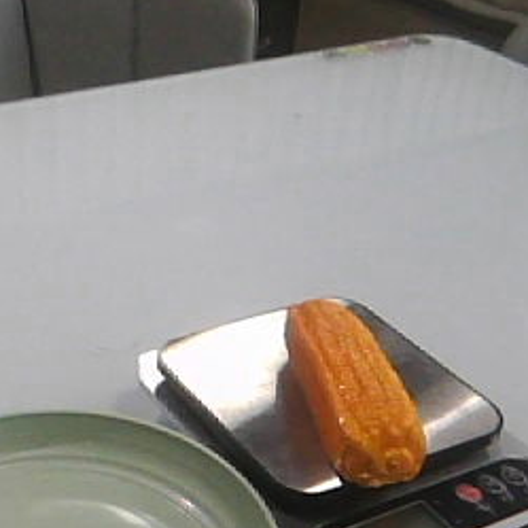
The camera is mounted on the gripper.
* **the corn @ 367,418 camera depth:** 458 millimeters
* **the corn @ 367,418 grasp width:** 43 millimeters
